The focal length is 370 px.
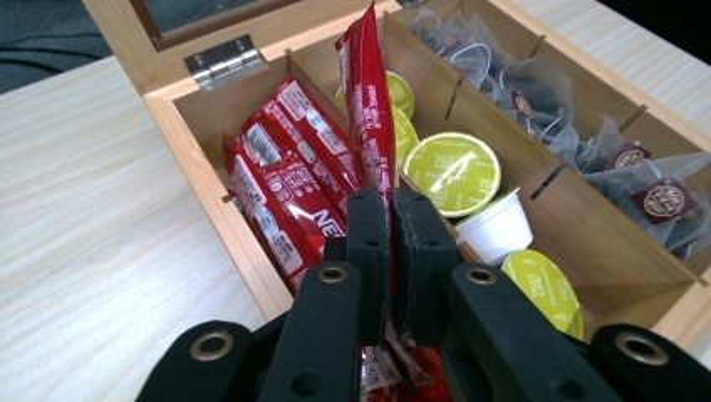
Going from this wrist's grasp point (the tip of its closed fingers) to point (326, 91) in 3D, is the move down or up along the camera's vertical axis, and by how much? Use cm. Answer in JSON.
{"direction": "up", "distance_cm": 6.6}

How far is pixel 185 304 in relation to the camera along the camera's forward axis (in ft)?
0.677

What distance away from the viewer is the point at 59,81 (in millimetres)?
292

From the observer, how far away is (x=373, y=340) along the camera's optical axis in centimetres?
8.1

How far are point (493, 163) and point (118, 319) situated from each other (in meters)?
0.226

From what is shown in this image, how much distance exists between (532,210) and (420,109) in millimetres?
96

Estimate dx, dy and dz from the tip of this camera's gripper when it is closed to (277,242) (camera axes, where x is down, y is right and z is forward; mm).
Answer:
(9, -41, 35)

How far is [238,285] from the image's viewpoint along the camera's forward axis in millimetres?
213

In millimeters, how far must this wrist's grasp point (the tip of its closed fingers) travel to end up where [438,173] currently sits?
101

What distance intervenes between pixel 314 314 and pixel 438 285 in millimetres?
32

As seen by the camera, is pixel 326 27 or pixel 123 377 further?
pixel 326 27

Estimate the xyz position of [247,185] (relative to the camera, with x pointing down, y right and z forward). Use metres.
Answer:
(-0.007, -0.046, 0.153)

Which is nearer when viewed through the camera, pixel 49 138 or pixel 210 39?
pixel 210 39

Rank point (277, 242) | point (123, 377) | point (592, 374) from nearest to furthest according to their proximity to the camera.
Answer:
point (592, 374) < point (277, 242) < point (123, 377)

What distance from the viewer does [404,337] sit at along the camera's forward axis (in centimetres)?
8.8

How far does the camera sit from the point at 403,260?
0.283 ft

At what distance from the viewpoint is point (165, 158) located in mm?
256

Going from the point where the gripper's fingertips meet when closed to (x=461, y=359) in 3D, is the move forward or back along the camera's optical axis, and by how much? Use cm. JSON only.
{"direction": "back", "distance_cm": 4.0}

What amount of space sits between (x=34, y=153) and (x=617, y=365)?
1.109 feet

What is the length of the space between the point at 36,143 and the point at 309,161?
0.222 meters

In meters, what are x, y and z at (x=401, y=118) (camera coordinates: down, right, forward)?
(-0.053, 0.029, 0.232)

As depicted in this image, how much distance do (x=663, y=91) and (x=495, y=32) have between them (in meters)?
0.188

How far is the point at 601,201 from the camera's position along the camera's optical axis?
0.547ft

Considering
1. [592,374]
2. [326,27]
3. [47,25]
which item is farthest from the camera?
[47,25]

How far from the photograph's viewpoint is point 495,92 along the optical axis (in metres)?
0.209

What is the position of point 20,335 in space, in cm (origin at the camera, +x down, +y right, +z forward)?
(7.2, -18.0, 19.4)

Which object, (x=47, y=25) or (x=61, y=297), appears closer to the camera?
(x=61, y=297)
